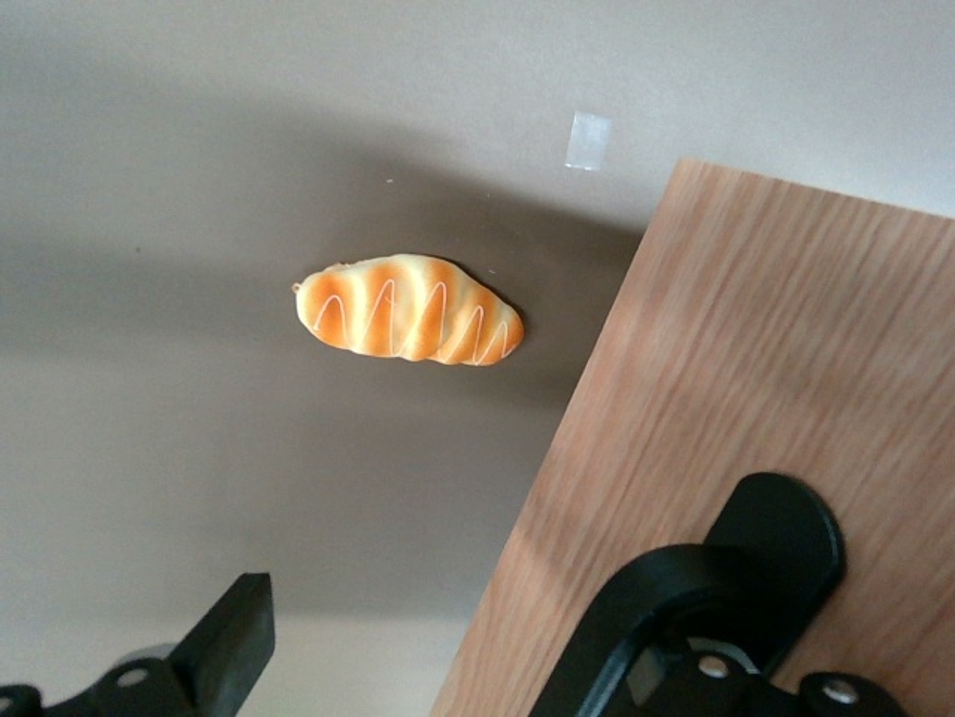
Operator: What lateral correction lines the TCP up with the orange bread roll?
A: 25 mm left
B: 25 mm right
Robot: A
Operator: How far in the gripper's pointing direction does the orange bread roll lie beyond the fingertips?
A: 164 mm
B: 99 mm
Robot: A
